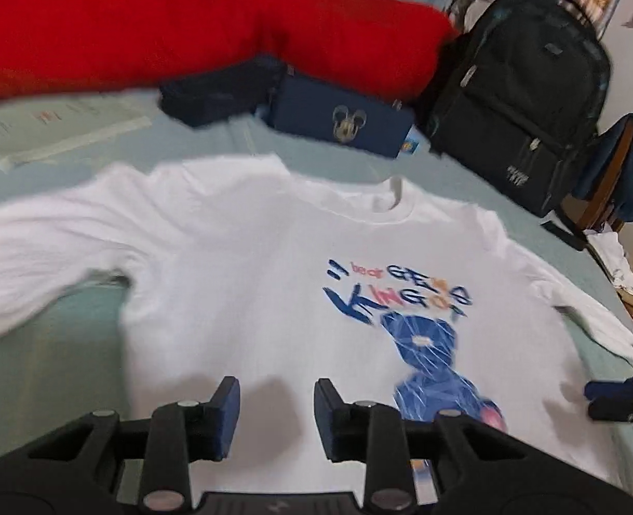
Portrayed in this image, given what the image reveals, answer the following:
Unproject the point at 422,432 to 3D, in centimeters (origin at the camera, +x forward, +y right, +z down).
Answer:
(9.0, 2.8, 4.4)

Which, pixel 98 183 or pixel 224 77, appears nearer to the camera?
pixel 98 183

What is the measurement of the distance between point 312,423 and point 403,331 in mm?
107

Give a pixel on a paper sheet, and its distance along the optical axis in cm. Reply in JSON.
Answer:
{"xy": [59, 127], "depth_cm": 32.5}

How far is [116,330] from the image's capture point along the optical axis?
7.48 inches

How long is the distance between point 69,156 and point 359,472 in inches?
13.63

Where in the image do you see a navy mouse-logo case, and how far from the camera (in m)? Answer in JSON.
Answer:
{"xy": [342, 119], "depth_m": 0.481}

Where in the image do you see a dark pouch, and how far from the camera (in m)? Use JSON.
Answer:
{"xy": [220, 93], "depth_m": 0.431}

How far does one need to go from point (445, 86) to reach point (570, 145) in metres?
0.264

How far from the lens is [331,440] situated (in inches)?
3.87

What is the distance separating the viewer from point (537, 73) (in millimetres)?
560

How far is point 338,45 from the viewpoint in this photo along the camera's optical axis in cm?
57.4

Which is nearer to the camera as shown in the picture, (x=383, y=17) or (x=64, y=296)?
(x=64, y=296)

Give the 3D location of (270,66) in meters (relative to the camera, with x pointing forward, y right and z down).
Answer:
(0.493, -0.058, -0.268)

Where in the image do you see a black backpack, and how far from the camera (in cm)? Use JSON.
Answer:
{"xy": [521, 96], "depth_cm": 58.7}

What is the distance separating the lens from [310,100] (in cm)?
45.5

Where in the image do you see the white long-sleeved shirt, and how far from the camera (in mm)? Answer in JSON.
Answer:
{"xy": [230, 267], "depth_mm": 254}

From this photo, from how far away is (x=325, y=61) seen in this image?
57.5 centimetres

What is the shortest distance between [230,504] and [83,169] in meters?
0.325

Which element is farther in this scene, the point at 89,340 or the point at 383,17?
the point at 383,17

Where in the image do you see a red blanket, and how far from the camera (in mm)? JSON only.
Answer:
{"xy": [126, 23], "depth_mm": 401}

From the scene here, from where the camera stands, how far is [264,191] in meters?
0.337

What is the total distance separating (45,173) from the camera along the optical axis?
269mm
